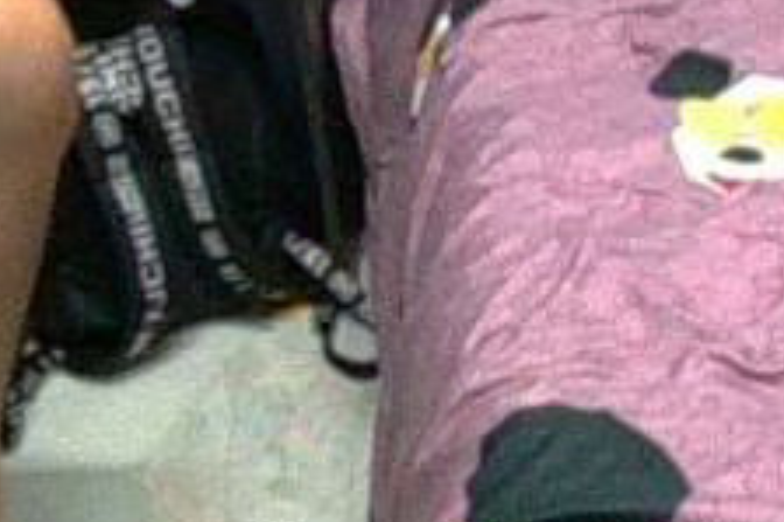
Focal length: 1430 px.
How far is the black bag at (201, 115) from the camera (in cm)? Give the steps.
True span ≈ 29.4 cm
Edge pixels: (201, 5), (201, 320)
Apparent span = 320 - 5 = 315 px
Depth = focal length × true span / apparent span = 1430 × 29.4 / 315 = 133.5 cm
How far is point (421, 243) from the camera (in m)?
0.847
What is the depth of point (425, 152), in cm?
91.5
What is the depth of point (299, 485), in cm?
115.5
